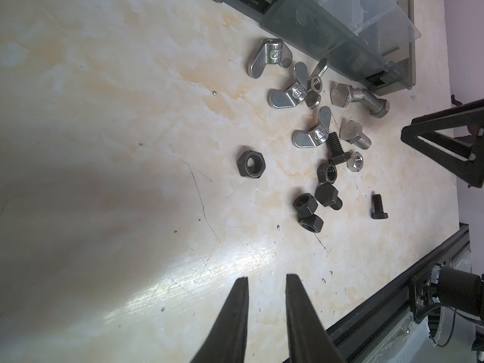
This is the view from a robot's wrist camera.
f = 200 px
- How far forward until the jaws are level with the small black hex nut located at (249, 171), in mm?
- About 84 millimetres along the axis.
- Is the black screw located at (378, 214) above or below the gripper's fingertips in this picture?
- The black screw located at (378, 214) appears above the gripper's fingertips in the picture.
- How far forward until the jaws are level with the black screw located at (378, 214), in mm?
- About 163 millimetres along the axis.
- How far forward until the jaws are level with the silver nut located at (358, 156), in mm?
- About 178 millimetres along the axis.
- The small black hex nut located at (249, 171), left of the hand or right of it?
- Left.
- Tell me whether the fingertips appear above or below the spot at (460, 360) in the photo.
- The fingertips appear above the spot at (460, 360) in the photo.
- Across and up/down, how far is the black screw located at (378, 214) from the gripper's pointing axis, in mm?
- Go 158 millimetres to the right and 83 millimetres down.
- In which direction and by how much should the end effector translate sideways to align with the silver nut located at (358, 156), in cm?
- Just about 12.1 centimetres to the right.
